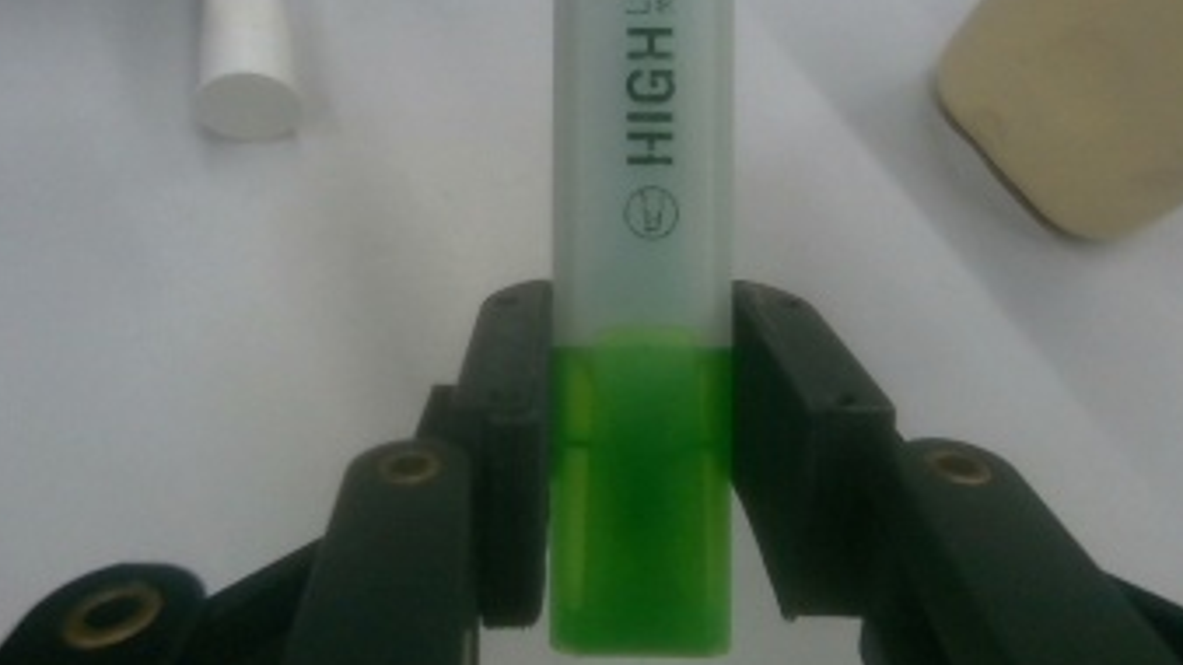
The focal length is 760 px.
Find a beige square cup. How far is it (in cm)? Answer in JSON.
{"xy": [1146, 64], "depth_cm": 19.1}
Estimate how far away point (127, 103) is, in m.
0.210
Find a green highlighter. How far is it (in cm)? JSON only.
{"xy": [645, 187], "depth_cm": 8.4}
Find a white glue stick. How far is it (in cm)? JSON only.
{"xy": [246, 12], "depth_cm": 20.1}
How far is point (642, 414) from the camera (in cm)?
8.2
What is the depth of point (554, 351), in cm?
8.6
